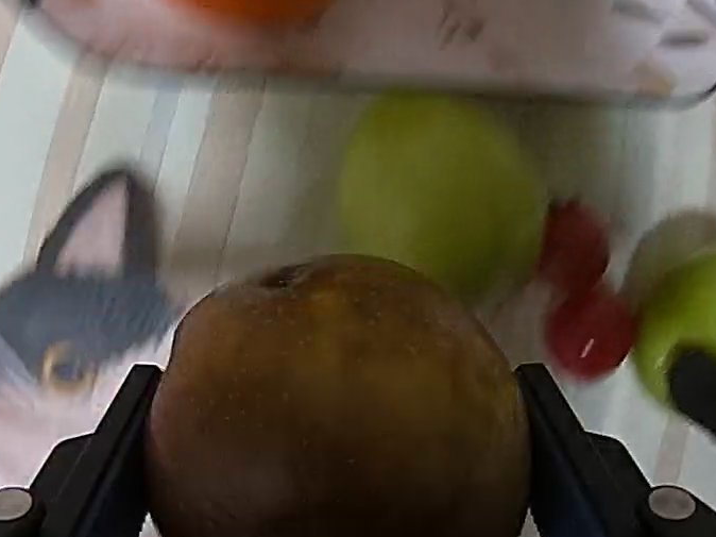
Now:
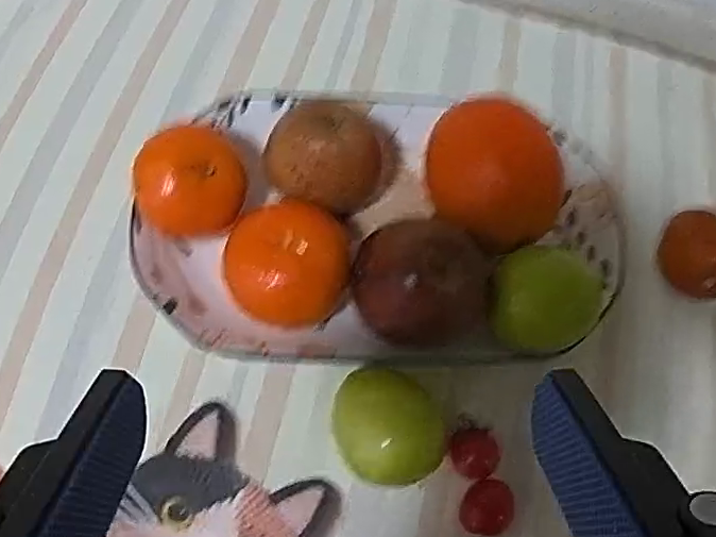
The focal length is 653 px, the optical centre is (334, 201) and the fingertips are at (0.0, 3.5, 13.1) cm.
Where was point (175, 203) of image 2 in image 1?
out of view
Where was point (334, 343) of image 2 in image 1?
[334, 54]
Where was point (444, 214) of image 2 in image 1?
out of view
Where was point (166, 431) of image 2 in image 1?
[38, 226]
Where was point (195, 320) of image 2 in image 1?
[81, 16]
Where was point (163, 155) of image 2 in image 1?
out of view
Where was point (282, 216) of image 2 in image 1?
out of view
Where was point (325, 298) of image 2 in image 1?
out of view
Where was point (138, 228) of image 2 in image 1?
out of view
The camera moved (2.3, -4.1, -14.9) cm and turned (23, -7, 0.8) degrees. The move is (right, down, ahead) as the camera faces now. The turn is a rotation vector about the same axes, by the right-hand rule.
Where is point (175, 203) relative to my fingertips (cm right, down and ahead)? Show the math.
In image 1: out of view, so can't triangulate
Estimated depth: about 32.0 cm
Right of the camera = (x - centre x) * depth / focal length = (175 - 334) * 32.0 / 653 = -7.8 cm
Down from the camera = (y - centre y) * depth / focal length = (203 - 201) * 32.0 / 653 = 0.1 cm
Offset = (right, down, depth) - fingertips = (-7.8, 0.1, 32.0) - (0.0, 3.5, 13.1) = (-7.8, -3.4, 18.9) cm
Would the fingertips close on that exact spot? no
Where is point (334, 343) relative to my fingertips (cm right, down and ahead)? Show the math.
In image 1: (334, 54)
Lens distortion: small
Corrected for the turn = (334, 54) rotated by (-23, 7, -0.8) degrees = (415, 319)
Shift in x = 415 - 334 = 81 px
Pixels from centre = 415 - 334 = 81 px
Depth = (focal length * move right - pixels from centre * move ahead) / shift = (653 * 2.3 - 81 * (-14.9)) / 81 = (1501.9 - (-1206.9)) / 81 = 2708.8 / 81 = 33.4 cm
Right of the camera = (x - centre x) * depth / focal length = (334 - 334) * 33.4 / 653 = 0.0 cm
Down from the camera = (y - centre y) * depth / focal length = (343 - 201) * 33.4 / 653 = 7.3 cm
Offset = (right, down, depth) - fingertips = (0.0, 7.3, 33.4) - (0.0, 3.5, 13.1) = (0.0, 3.8, 20.3) cm
Would the fingertips close on that exact spot? no
